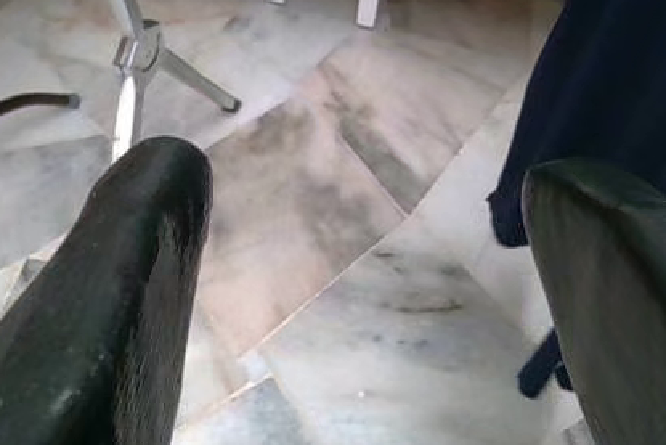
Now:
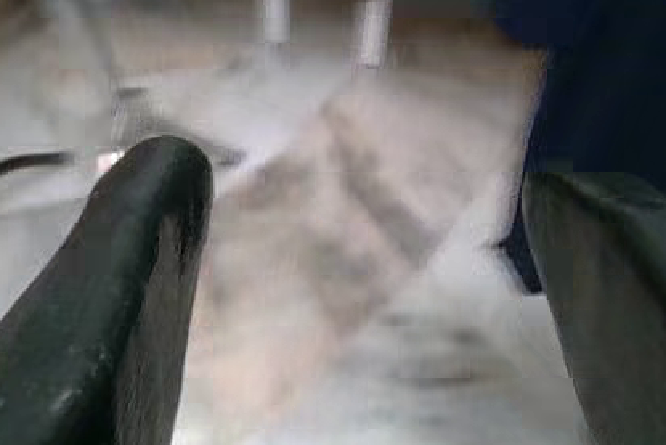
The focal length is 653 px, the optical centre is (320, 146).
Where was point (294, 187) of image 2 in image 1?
[291, 134]
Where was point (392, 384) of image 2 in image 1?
[381, 312]
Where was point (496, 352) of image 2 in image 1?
[479, 286]
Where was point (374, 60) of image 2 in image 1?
[369, 22]
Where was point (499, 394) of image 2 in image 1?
[481, 323]
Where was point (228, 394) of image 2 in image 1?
[228, 316]
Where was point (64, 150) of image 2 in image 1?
[73, 92]
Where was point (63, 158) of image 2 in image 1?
[71, 99]
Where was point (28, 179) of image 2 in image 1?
[38, 116]
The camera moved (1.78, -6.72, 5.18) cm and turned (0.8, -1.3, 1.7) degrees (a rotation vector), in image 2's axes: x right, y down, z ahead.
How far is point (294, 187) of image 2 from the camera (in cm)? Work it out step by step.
Match in image 1: (291, 134)
Lens distortion: small
Without the rotation = (291, 134) rotated by (-0.8, 1.3, -1.7) degrees = (306, 144)
Shift in y = 144 - 187 = -43 px
Pixels from centre = 144 - 146 = -2 px
Depth = (focal length * move down - pixels from centre * move ahead) / shift = (653 * (-6.72) - (-2) * 5.18) / (-43) = (-4388.16 - (-10.36)) / (-43) = -4377.8 / (-43) = 101.8 cm
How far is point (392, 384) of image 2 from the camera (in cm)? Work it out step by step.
Match in image 1: (381, 312)
Lens distortion: small
Without the rotation = (381, 312) rotated by (-0.8, 1.3, -1.7) degrees = (401, 320)
Shift in y = 320 - 384 = -64 px
Pixels from centre = 320 - 146 = 174 px
Depth = (focal length * move down - pixels from centre * move ahead) / shift = (653 * (-6.72) - 174 * 5.18) / (-64) = (-4388.16 - 901.32) / (-64) = -5289.48 / (-64) = 82.6 cm
